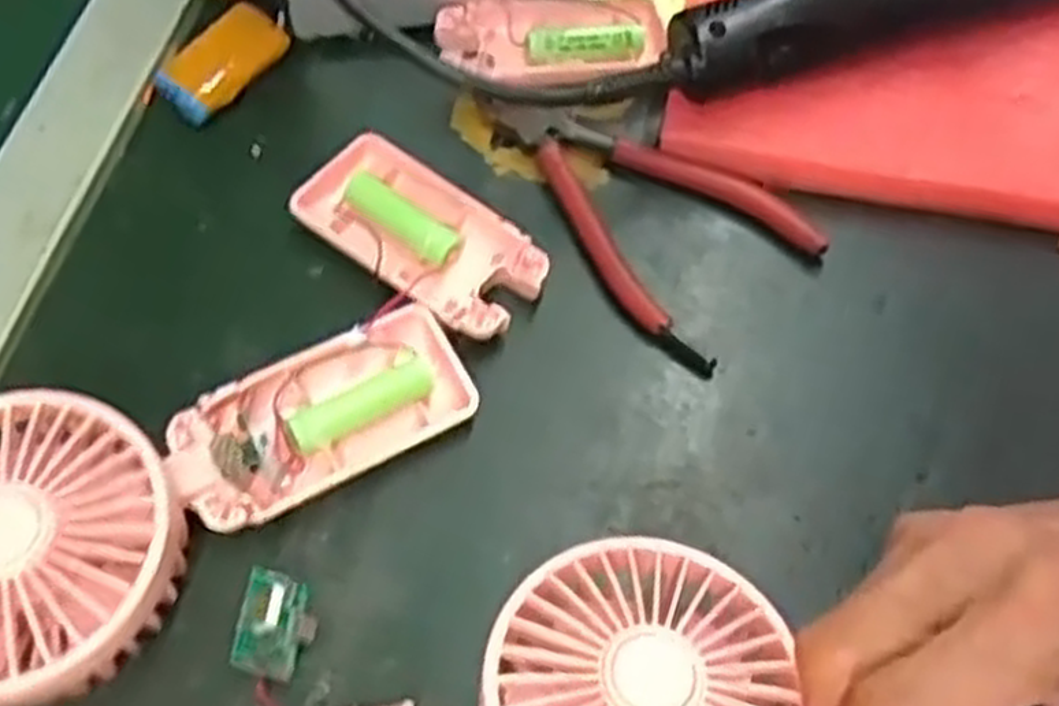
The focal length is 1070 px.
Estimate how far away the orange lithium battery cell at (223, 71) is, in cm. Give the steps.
Opposite edges: (173, 107), (274, 17)
Physical size ≈ 5.5 cm
Apparent size = √((274 - 173)² + (107 - 17)²) = 135 px
Depth = focal length · physical size / apparent size = 1070 · 5.5 / 135 = 43.6 cm
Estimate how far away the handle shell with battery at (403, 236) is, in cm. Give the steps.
Opposite edges: (330, 159), (536, 302)
Physical size ≈ 9.4 cm
Apparent size = √((536 - 330)² + (302 - 159)²) = 251 px
Depth = focal length · physical size / apparent size = 1070 · 9.4 / 251 = 40.1 cm
